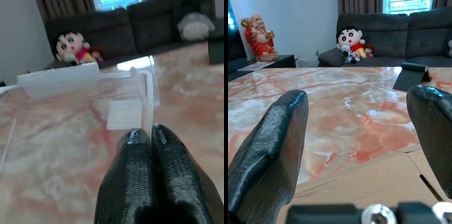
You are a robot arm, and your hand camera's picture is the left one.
Query: Pick the farther one: pixel <73, 210> or pixel <66, 86>.
Result: pixel <73, 210>
Query: Which is the closer of the two, pixel <34, 223> or pixel <91, 78>?
Result: pixel <91, 78>
Query: Would you say pixel <47, 210> is behind pixel <94, 78>, depth-wise, from the camera's view? True or false?
Result: true
Query: Calculate the distance from pixel <66, 86> to pixel <34, 223>. (in millimetres) Roughly is fine. Leave out the unit.
Result: 179
Query: Give me the depth of pixel <214, 194>. (in millimetres) Roughly is fine. Leave out the unit.
Result: 59
Query: dist pixel <47, 210> to pixel <94, 78>? (in millimetres) Roughly is fine. Leave out the unit.
Result: 185
Query: What's the 3D distance pixel <214, 194> to pixel <73, 210>? (in millimetres) Roughly is fine. Leave out the unit.
Result: 212
